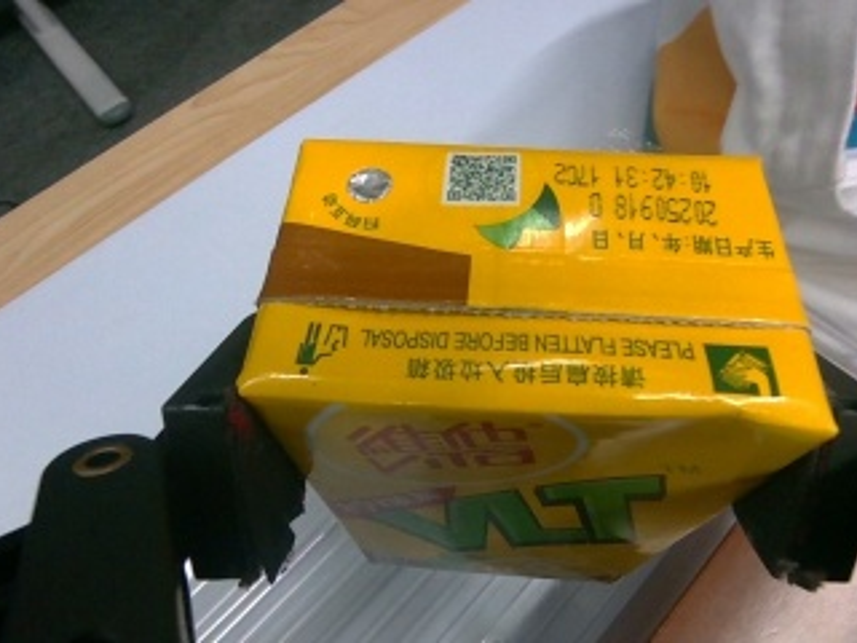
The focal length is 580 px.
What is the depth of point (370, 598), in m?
0.211
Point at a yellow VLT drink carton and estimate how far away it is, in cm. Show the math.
Position in the image: (531, 381)
Opposite edges: (249, 349), (818, 375)
Span in the image = sqrt((818 - 249)^2 + (375 - 349)^2) = 570 px
Real span ≈ 6.8 cm
Depth = focal length * real span / span in the image = 580 * 6.8 / 570 = 6.9 cm
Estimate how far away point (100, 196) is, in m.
0.331
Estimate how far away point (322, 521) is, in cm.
22.4
